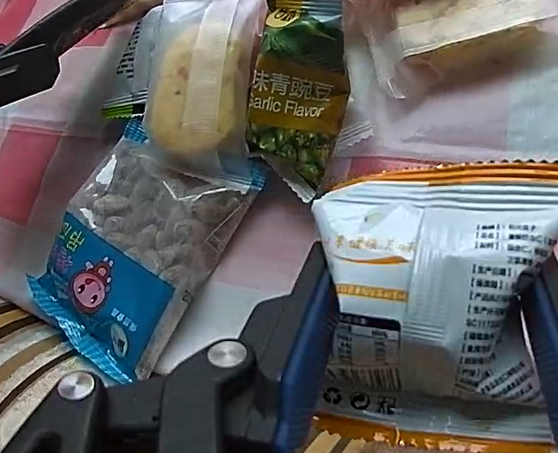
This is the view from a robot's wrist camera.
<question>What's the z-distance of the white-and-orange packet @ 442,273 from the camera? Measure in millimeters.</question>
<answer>99 millimeters.</answer>
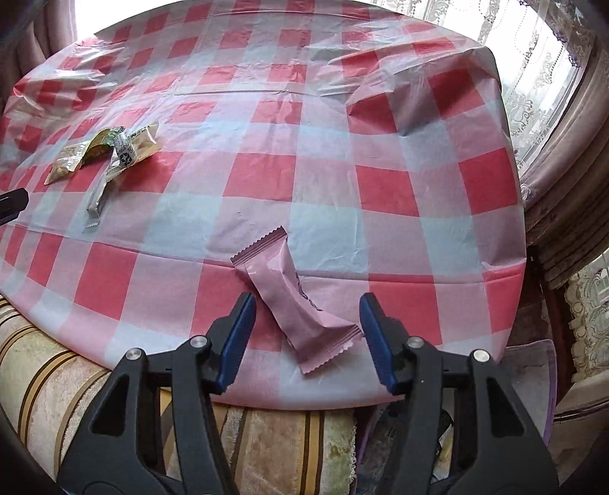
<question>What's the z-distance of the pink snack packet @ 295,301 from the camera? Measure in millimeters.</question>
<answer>117 millimeters.</answer>
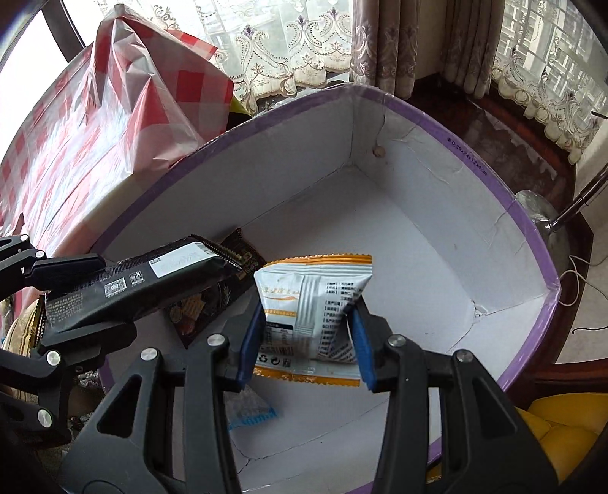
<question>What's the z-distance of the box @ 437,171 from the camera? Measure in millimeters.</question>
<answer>171 millimeters.</answer>
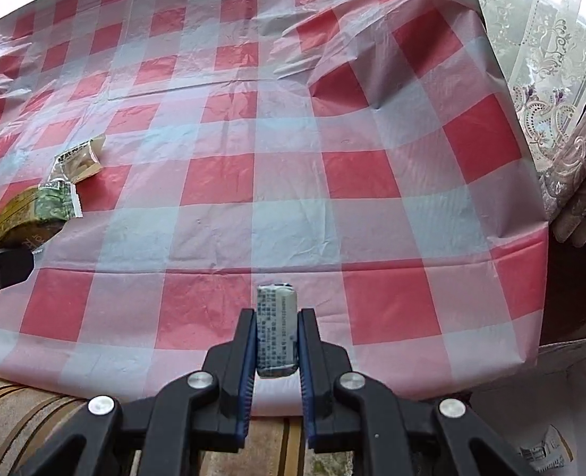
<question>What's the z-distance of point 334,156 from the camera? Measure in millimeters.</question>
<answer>268 millimeters.</answer>
